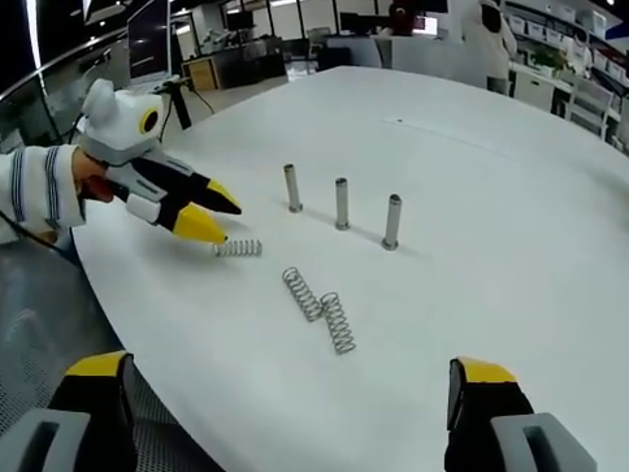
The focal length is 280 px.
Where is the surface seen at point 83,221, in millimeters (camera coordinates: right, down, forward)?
(-265, -18, 237)

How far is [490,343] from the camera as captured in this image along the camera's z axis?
0.185 meters

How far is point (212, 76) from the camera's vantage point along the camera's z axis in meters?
3.963

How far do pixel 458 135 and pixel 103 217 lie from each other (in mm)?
676

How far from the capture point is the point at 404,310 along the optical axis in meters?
0.221

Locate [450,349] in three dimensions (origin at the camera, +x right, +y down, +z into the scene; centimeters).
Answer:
(11.1, 8.9, 18.9)

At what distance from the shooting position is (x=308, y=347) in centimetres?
20.4

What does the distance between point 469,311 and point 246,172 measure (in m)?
0.359

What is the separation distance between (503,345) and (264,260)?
243 mm

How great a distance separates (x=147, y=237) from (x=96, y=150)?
0.158m

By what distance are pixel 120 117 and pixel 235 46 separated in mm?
5110

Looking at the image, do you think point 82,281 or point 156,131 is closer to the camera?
point 156,131

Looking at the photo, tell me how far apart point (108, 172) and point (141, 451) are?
0.822ft

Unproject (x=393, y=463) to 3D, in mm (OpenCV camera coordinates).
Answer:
(57, 149, 132)

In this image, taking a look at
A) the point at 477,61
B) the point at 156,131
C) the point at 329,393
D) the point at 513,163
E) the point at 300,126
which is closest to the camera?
the point at 329,393

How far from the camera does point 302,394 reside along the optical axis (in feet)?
0.577

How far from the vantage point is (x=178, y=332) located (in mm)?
218

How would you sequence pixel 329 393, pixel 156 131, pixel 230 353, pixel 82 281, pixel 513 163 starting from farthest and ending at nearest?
1. pixel 513 163
2. pixel 82 281
3. pixel 156 131
4. pixel 230 353
5. pixel 329 393

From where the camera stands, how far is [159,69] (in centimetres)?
51.7

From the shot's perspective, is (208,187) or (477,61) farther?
(477,61)

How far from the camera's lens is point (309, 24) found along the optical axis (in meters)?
4.116

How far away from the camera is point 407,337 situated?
0.202m

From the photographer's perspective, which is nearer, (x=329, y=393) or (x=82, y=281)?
(x=329, y=393)
